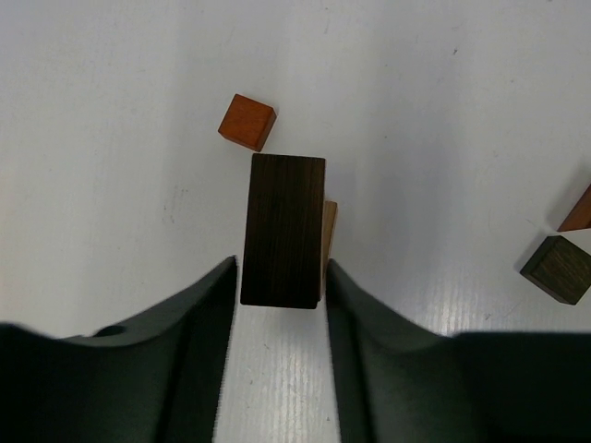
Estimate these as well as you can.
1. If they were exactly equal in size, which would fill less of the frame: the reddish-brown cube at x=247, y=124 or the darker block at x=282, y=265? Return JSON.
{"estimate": "the reddish-brown cube"}
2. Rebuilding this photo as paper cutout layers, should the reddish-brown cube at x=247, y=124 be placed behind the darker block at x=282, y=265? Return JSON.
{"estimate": "yes"}
